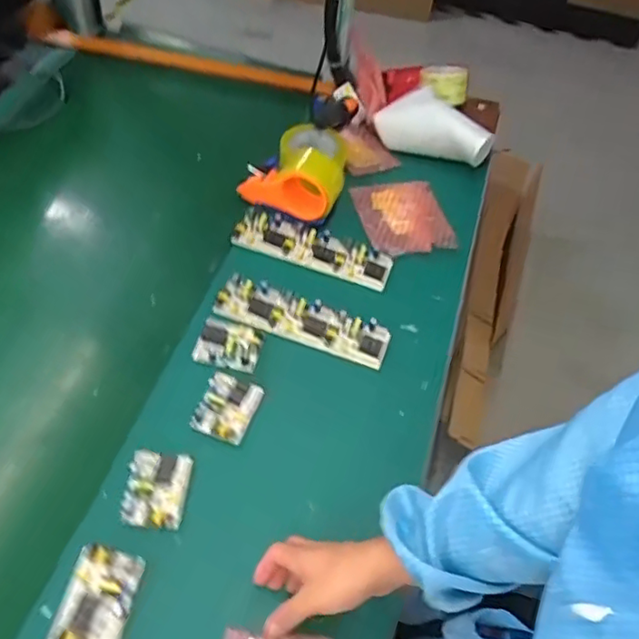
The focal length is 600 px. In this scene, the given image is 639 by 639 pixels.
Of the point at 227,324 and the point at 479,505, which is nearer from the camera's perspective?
the point at 479,505

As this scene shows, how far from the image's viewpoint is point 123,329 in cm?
84.2

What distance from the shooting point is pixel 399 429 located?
2.522 ft

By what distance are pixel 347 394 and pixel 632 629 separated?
1.617 ft

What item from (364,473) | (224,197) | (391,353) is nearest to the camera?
(364,473)

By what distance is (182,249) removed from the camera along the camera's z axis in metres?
0.92

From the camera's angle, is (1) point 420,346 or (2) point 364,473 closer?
(2) point 364,473

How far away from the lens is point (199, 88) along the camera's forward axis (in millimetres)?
1256

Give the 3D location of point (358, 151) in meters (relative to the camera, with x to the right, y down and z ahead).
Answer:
(0.070, -0.297, 1.051)

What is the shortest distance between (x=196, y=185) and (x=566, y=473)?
766mm

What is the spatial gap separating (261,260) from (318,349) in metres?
0.18

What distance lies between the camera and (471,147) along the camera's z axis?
3.363 feet

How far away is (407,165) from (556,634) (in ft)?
2.74

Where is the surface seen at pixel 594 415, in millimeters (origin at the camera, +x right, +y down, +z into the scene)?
(206, 72, 446)

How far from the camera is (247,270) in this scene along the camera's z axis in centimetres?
89.6

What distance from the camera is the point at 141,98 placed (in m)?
1.22

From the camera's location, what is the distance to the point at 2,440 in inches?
37.74

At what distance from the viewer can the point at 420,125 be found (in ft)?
3.38

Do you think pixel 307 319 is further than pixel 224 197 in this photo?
No

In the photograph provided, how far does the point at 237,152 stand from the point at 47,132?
35.2 centimetres

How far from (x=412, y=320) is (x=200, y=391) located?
0.31m

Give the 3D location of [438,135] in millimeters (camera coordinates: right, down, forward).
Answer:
(207, -318, 1032)

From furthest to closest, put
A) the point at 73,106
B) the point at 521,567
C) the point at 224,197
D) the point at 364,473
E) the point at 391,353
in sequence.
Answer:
the point at 73,106, the point at 224,197, the point at 391,353, the point at 364,473, the point at 521,567
